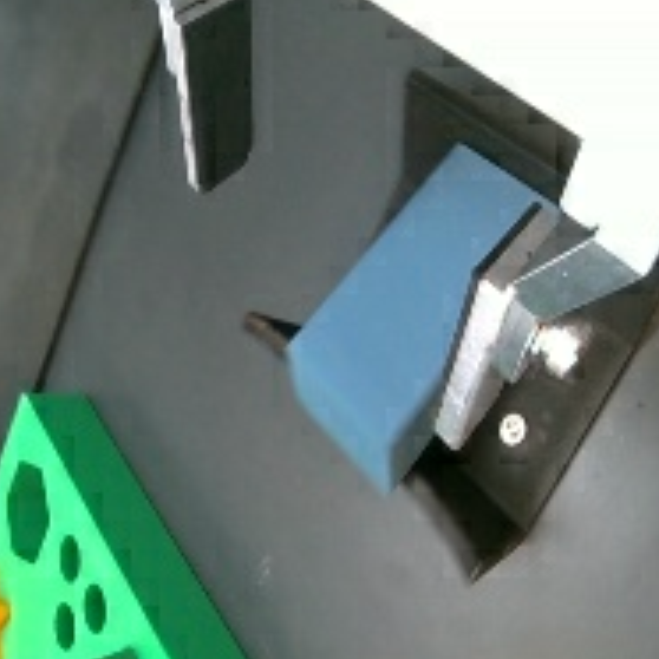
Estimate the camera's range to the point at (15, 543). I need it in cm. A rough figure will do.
36
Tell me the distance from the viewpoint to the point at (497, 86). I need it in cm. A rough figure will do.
27
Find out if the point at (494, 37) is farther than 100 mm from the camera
no
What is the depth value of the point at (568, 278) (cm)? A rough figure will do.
10
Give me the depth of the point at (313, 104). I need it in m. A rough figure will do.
0.32
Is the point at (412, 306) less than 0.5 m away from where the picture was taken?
yes
